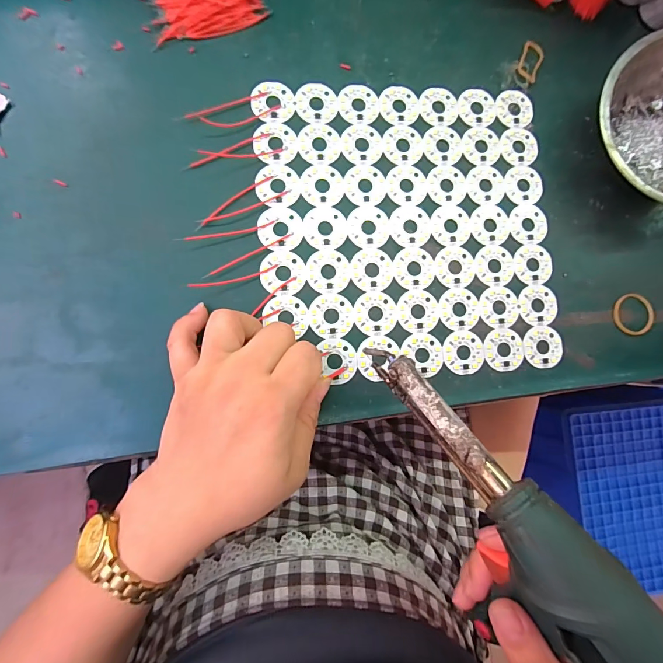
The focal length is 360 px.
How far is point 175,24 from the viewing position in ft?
0.821

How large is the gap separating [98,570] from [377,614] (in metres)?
0.198

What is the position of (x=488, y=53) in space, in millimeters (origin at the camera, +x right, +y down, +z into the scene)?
(124, -218, 286)

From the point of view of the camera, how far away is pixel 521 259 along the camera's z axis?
27.1 centimetres

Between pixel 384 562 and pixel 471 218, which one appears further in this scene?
pixel 384 562

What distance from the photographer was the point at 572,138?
28.9 centimetres

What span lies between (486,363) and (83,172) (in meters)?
0.300

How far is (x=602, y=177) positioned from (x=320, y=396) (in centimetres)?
28.2

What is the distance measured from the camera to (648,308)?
27.9 centimetres

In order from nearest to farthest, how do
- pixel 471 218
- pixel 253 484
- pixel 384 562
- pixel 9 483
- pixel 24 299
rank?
1. pixel 253 484
2. pixel 24 299
3. pixel 471 218
4. pixel 384 562
5. pixel 9 483

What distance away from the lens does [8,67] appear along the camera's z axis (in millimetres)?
237

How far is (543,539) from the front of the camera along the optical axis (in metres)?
0.156

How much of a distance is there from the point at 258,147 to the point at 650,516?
1.053m

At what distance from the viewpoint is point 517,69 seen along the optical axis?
11.30 inches

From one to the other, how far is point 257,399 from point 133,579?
0.109m

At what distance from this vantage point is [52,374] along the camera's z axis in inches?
8.74

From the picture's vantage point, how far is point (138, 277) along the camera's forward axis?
233 millimetres

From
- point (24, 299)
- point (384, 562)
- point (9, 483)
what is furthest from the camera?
point (9, 483)

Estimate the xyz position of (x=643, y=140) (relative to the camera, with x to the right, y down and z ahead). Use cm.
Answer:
(24.7, -15.1, 28.8)

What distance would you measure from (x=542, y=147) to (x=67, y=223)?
342 millimetres

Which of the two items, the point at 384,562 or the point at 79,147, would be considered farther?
the point at 384,562

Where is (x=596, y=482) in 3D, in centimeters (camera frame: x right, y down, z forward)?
(56.1, 32.0, 77.3)
